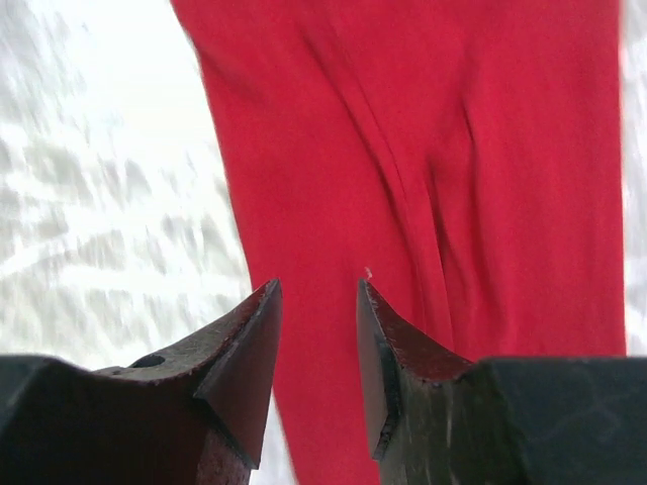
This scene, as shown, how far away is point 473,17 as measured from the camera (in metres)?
0.209

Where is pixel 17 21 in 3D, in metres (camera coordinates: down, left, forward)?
(-0.114, 0.164, 0.206)

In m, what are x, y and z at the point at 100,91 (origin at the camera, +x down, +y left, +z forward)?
(-0.082, 0.127, 0.217)

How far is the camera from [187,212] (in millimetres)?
235

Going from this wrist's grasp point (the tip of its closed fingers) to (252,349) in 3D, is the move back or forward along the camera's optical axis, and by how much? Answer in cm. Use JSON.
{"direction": "back", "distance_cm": 4.9}

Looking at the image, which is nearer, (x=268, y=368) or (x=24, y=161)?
(x=268, y=368)

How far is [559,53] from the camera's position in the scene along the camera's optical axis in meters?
0.218

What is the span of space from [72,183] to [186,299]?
0.308 feet

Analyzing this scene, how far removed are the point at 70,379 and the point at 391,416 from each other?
0.047 m

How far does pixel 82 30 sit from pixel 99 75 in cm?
2.3

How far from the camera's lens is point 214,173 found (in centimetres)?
23.1

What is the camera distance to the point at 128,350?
25.5 centimetres

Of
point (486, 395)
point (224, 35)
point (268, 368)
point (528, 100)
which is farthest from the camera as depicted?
point (528, 100)

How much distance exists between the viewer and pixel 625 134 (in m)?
0.239

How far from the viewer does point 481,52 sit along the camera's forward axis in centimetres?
21.4

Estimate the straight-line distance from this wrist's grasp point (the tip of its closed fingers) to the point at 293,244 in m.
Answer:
0.088

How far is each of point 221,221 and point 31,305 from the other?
0.131m

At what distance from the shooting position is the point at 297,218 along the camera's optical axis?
23.0 centimetres

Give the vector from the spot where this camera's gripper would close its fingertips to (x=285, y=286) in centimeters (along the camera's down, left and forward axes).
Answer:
(0.9, 2.2, 9.1)

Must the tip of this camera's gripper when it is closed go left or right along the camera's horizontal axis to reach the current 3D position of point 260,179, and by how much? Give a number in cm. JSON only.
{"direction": "left", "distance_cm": 3.4}

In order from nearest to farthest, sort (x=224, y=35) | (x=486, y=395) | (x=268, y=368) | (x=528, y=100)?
(x=486, y=395), (x=268, y=368), (x=224, y=35), (x=528, y=100)

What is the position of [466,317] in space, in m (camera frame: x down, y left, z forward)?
(0.048, -0.084, 0.246)

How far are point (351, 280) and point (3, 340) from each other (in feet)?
0.730

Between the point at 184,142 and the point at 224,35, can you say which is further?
the point at 184,142

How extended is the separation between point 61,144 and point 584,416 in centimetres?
26.7

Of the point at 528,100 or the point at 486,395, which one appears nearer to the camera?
the point at 486,395

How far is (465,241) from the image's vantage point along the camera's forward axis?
0.235 m
